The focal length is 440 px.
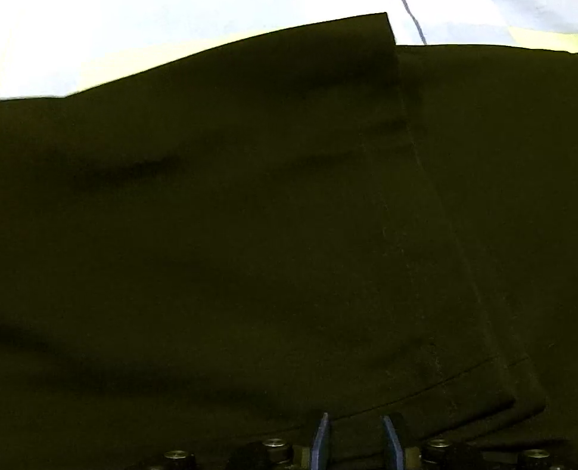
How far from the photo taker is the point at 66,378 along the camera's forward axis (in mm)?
123

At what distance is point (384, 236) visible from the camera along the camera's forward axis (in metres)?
0.143

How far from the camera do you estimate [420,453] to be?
0.088 metres

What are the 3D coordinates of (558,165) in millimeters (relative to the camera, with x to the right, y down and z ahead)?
(123, -38, 175)

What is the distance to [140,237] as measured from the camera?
14.5 cm

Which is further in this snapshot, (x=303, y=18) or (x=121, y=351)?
(x=303, y=18)

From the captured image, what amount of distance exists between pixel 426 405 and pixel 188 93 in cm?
15.6

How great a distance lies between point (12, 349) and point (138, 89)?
12.2 cm

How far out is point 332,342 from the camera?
0.420 feet

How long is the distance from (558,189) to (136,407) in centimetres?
19.0

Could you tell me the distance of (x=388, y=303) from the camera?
133 mm

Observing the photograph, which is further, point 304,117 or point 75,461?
point 304,117

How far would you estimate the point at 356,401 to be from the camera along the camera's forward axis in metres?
0.120

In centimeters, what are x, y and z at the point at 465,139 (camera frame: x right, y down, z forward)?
(7.6, -4.5, 18.1)

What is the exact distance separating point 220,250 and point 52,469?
0.298ft

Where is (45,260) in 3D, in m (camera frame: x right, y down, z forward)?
(-0.087, 0.005, 0.138)

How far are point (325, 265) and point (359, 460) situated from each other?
61mm

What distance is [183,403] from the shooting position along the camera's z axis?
0.121 meters

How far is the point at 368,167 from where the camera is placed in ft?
0.504

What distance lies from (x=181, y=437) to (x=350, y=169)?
105 millimetres

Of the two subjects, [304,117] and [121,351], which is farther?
[304,117]
